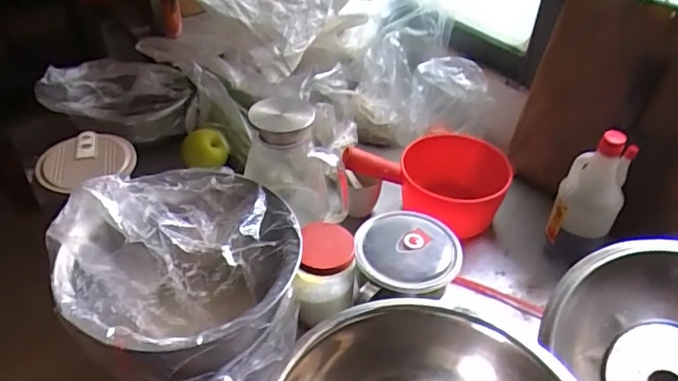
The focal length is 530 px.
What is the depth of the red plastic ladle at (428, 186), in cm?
89.6
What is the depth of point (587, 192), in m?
0.75
